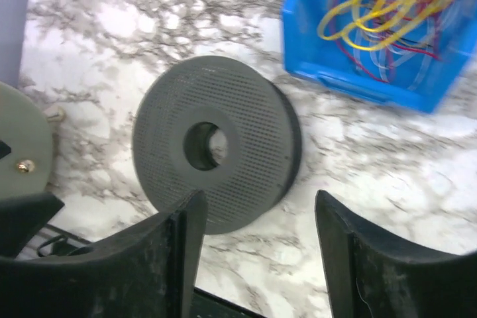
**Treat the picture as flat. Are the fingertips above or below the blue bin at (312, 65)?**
Below

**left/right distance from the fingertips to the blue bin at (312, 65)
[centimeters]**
4.9 cm right

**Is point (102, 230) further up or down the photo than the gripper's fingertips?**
Down

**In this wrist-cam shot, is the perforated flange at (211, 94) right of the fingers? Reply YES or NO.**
NO

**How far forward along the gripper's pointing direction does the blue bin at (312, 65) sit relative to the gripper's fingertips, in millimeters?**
Approx. 179 mm

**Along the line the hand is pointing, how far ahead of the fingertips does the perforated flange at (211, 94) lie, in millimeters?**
Approx. 176 mm

